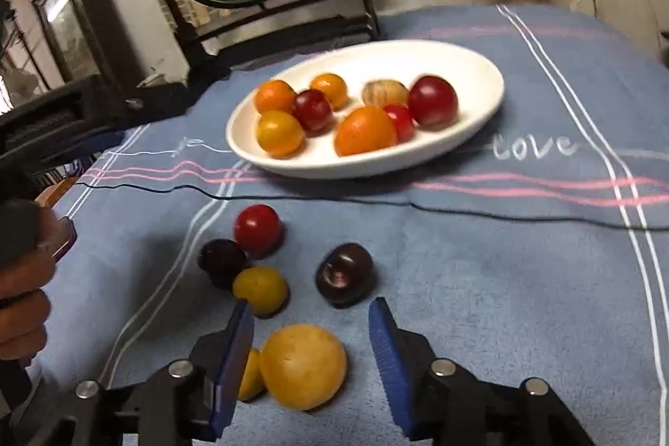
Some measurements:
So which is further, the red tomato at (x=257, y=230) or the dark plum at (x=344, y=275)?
the red tomato
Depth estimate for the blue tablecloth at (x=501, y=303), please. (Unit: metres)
0.129 metres
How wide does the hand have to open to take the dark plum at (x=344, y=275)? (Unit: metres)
0.030 metres
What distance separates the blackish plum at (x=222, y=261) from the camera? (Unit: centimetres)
18.3 centimetres
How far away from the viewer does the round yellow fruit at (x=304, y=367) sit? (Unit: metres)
0.116 metres
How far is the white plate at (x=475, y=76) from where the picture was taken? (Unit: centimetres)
24.7 centimetres
